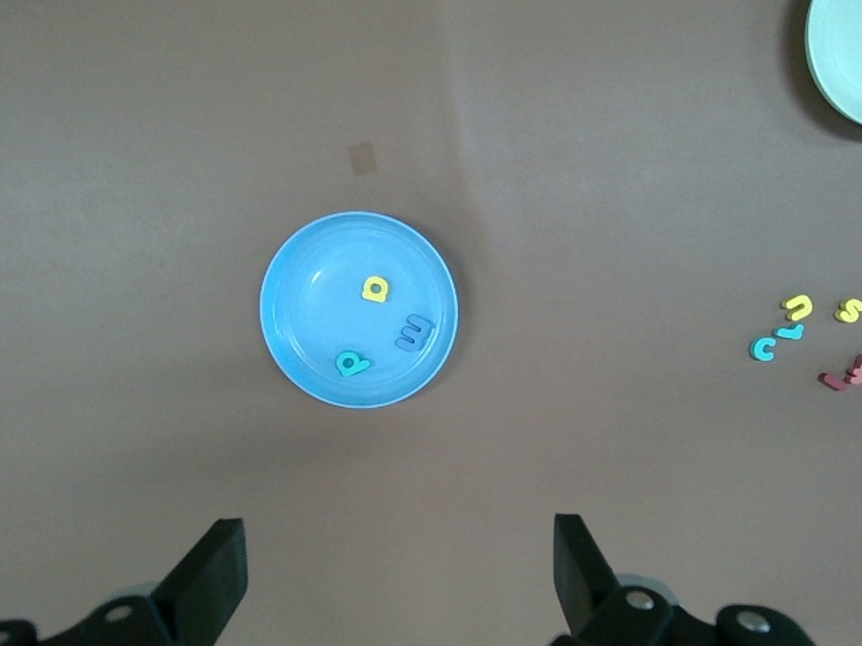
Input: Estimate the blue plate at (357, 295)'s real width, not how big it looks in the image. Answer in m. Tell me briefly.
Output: 0.20 metres
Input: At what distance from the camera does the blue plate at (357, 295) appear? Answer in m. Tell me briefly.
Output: It's 0.54 metres away.
